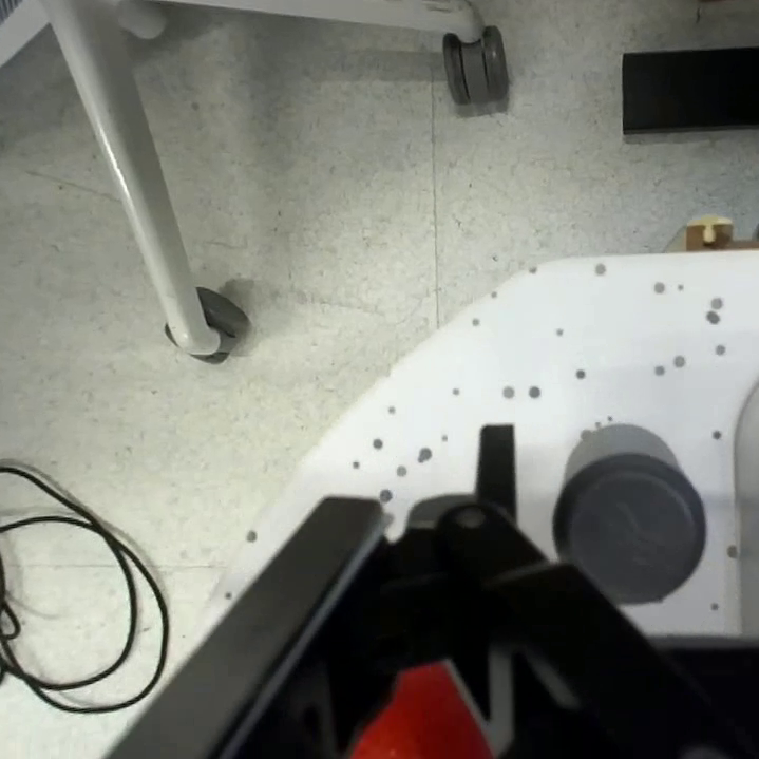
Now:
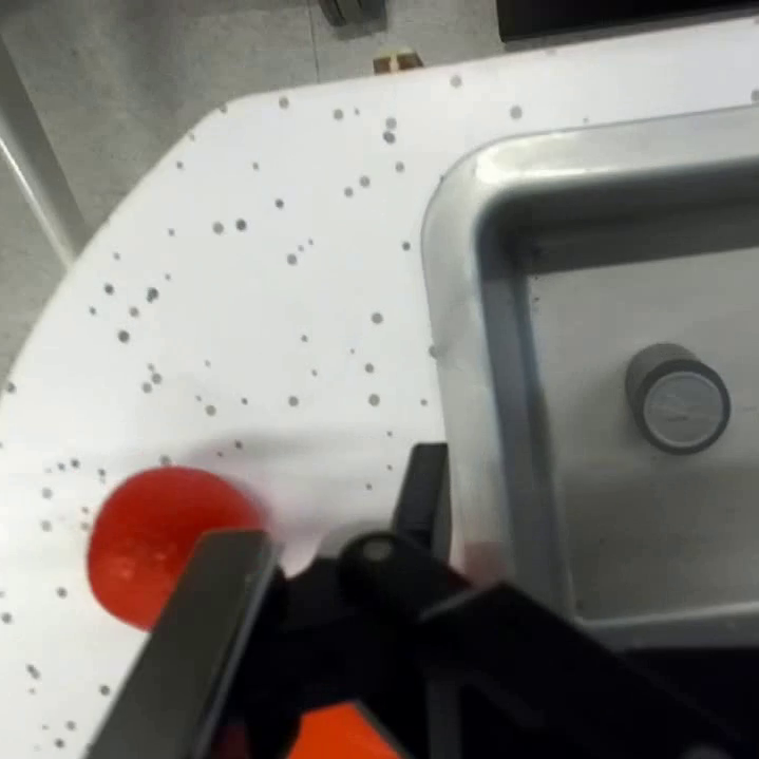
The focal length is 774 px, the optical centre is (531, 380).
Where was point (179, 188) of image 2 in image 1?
[473, 347]
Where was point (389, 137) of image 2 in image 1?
[712, 318]
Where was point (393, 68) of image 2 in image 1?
[710, 239]
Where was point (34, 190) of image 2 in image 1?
[150, 241]
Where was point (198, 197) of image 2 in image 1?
[492, 358]
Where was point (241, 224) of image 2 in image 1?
[534, 391]
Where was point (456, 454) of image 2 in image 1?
hidden
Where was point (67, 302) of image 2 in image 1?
[329, 453]
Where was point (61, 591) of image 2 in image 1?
out of view
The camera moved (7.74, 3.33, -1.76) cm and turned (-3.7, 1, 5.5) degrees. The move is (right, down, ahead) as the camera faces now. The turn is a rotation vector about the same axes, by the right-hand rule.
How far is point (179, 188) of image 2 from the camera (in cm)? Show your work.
Match in image 1: (473, 347)
Lens distortion: small
With the camera's turn undone = (473, 347) rotated by (3.7, -1, -5.5) degrees = (454, 303)
Parallax in x = 454 − 179 = 275 px
Pixels from centre = 454 − 531 = -77 px
Depth = (focal length × move right − pixels from centre × move ahead) / parallax = (774 × 7.74 − (-77) × (-1.76)) / 275 = (5990.76 − 135.52) / 275 = 5855.24 / 275 = 21.3 cm
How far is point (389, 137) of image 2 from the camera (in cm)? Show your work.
Match in image 1: (712, 318)
Lens distortion: small
With the camera's turn undone = (712, 318) rotated by (3.7, -1, -5.5) degrees = (690, 251)
Parallax in x = 690 − 389 = 301 px
Pixels from centre = 690 − 531 = 159 px
Depth = (focal length × move right − pixels from centre × move ahead) / parallax = (774 × 7.74 − 159 × (-1.76)) / 301 = (5990.76 − (-279.84)) / 301 = 6270.6 / 301 = 20.8 cm
